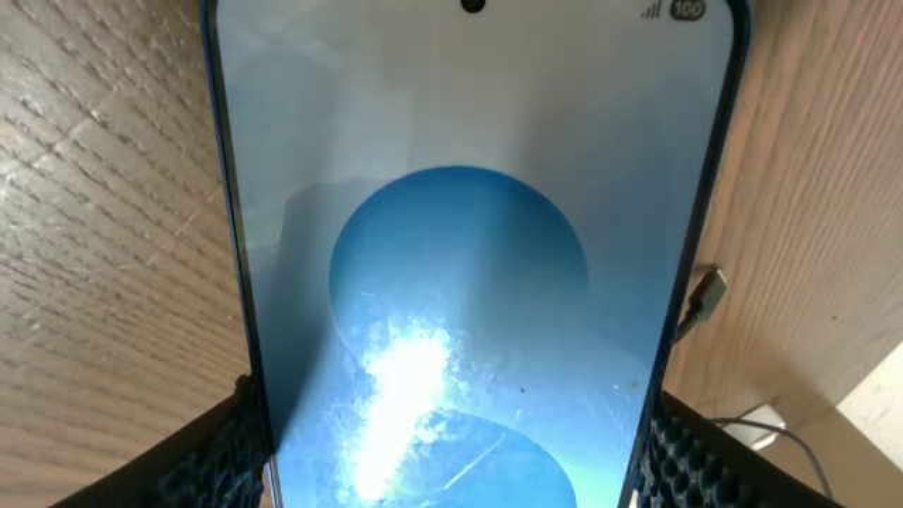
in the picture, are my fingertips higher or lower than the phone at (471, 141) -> lower
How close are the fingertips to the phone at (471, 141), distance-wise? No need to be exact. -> 6 cm
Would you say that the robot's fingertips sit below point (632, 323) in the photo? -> yes
